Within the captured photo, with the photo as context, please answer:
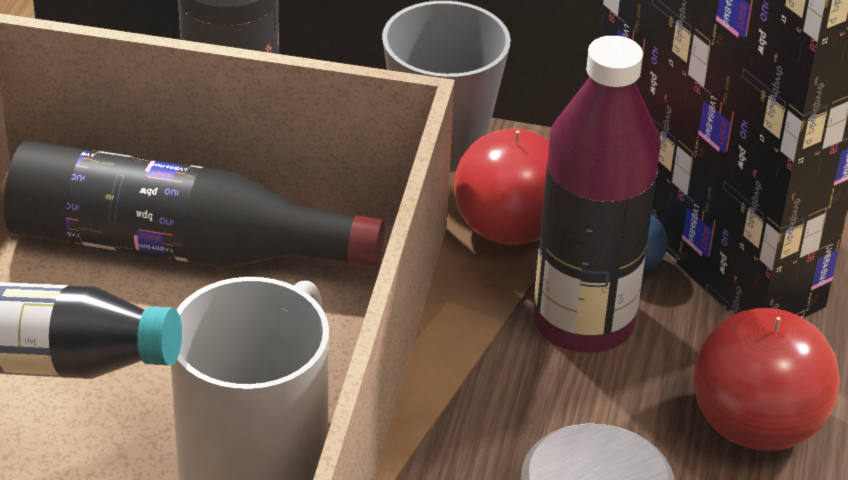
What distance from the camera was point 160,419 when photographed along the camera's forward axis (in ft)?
3.920

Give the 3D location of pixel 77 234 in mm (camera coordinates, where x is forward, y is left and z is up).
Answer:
(1274, 214, 3)

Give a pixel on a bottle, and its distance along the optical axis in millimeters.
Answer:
[81,332], 1057 millimeters

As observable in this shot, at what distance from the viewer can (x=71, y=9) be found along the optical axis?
178.4 cm

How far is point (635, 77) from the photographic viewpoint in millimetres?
1144

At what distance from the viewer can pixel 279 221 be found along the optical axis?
1.260m

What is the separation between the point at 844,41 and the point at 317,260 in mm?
364

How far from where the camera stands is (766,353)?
115.4 centimetres

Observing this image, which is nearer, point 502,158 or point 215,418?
point 215,418

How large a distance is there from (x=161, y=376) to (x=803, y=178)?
0.393m

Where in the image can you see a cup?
(453, 51)

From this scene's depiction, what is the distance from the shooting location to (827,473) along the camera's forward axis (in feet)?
3.899

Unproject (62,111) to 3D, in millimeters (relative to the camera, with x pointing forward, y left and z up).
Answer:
(1320, 231, 82)

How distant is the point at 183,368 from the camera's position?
3.529ft

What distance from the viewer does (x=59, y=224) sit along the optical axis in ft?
4.171

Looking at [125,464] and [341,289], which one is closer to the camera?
[125,464]

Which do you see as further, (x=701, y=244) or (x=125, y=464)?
(x=701, y=244)

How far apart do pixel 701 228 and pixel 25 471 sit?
43.6 centimetres

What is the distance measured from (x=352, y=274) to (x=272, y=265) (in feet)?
0.167
